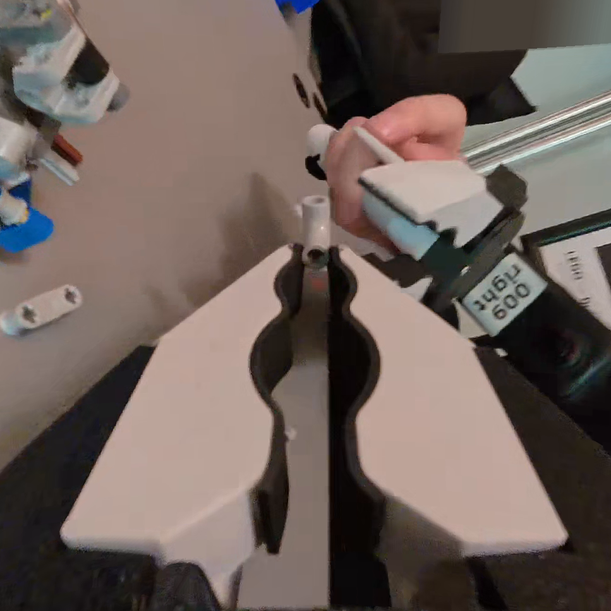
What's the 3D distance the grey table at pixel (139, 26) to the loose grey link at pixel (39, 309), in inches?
7.1 in

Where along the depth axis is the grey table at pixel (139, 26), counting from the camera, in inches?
10.0 in

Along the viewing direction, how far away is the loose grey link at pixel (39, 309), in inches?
5.6 in

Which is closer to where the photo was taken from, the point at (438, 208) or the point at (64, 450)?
the point at (64, 450)

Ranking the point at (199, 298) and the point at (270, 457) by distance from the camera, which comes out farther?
the point at (199, 298)

